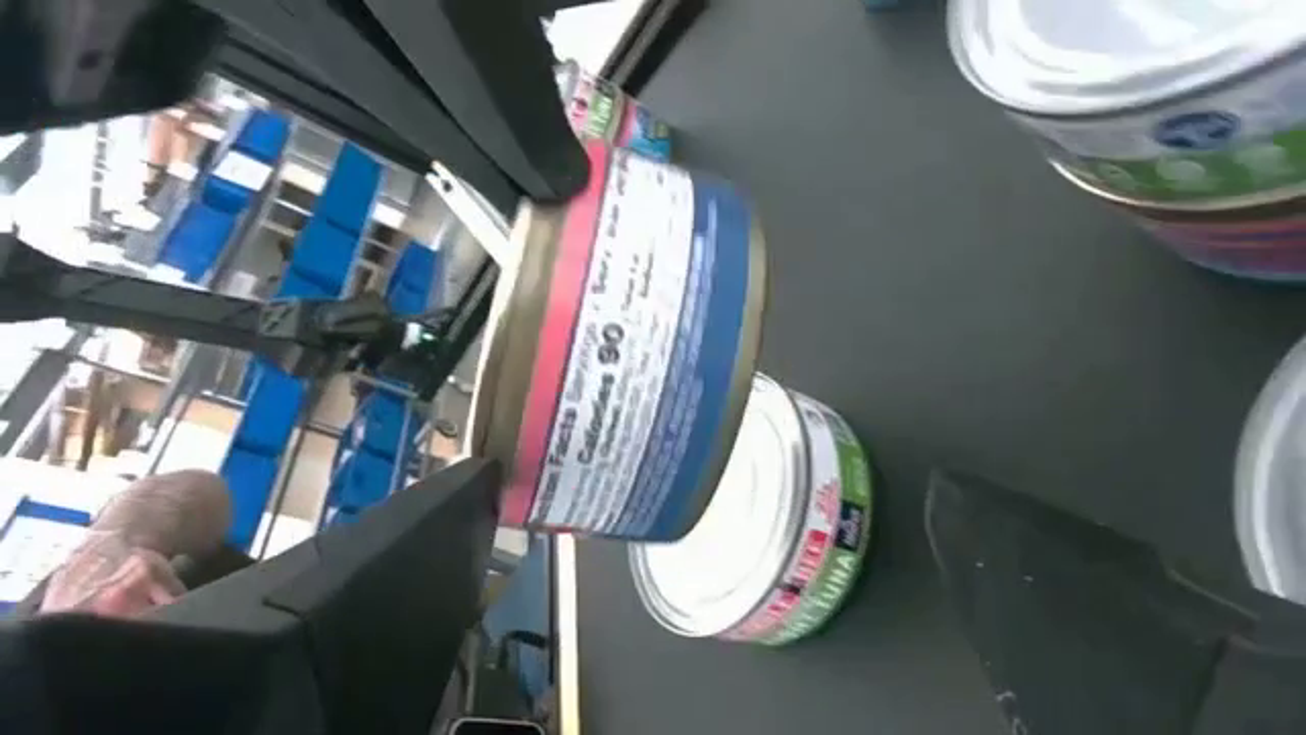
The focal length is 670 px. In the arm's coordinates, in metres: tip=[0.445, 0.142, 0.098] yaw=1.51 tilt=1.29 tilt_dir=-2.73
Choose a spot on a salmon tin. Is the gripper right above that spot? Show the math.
Salmon tin: at (633, 348)
Going straight down, the gripper lands at: (1059, 598)
Gap right in the picture ≈ 0.006 m (measured in the arm's xy plane; from this camera angle, the point appears left of the landing spot)
Gap up in the picture ≈ 0.016 m
Picture right, in the arm's axes = (cos(yaw), sin(yaw)) = (cos(1.51), sin(1.51)) = (0.061, 0.998)
Picture up, in the arm's axes = (-sin(yaw), cos(yaw)) = (-0.998, 0.061)
Move = gap right × picture right + gap up × picture up = 0.006 × (0.061, 0.998) + 0.016 × (-0.998, 0.061) = (-0.016, 0.007) m
New position = tip + move = (0.445, 0.142) + (-0.016, 0.007) = (0.429, 0.149) m
Length of the move = √((-0.016)² + 0.007²) = 0.017 m
Lined up (within 0.02 m)? 0.017 < 0.02, so yes
